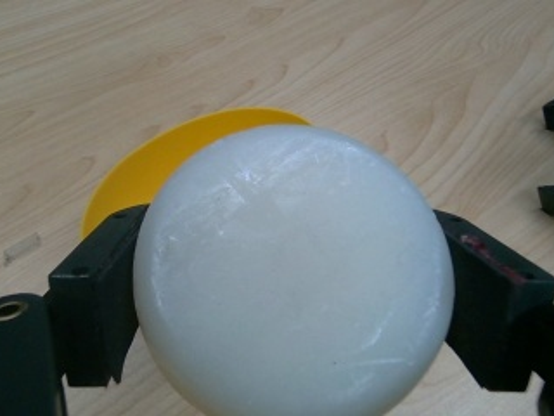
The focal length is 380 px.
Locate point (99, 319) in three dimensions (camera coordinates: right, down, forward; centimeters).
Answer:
(-3.2, 2.0, 6.5)

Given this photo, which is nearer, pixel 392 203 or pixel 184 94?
pixel 392 203

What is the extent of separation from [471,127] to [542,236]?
0.301ft

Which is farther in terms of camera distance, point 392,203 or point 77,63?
point 77,63

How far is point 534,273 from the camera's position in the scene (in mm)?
72

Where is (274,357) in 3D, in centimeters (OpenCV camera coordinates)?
(-0.1, 2.6, 6.6)

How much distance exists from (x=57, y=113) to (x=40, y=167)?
0.048 m

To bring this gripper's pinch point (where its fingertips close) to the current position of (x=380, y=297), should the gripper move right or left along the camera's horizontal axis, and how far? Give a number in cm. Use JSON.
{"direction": "right", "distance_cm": 1.9}

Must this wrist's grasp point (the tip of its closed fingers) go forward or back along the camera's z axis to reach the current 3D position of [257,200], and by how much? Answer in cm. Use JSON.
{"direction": "back", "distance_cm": 3.9}

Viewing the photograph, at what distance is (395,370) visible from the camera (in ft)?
0.224

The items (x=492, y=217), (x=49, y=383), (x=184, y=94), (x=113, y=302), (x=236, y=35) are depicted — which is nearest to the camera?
(x=49, y=383)

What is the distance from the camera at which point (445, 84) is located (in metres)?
0.315

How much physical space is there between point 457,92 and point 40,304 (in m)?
0.329

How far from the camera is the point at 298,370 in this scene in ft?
0.216

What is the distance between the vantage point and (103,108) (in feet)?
0.865

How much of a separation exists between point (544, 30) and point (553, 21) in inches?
0.74

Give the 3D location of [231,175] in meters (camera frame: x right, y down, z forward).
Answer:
(-0.010, -0.007, 0.077)

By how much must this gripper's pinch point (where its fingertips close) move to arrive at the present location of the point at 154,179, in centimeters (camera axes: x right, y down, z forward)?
(-6.3, -2.2, 7.7)

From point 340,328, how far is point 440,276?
23 millimetres

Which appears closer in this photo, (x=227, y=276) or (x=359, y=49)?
(x=227, y=276)

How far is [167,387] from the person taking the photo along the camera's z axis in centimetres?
18.1

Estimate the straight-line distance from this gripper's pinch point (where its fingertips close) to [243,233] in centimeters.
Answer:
4.2

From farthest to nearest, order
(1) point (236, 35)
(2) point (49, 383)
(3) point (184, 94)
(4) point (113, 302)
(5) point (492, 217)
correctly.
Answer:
(1) point (236, 35), (3) point (184, 94), (5) point (492, 217), (4) point (113, 302), (2) point (49, 383)

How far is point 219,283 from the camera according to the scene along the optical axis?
2.75 inches

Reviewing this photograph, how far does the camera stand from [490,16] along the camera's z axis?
37.2 cm

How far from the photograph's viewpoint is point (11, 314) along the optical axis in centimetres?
6.1

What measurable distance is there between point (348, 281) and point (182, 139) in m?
0.146
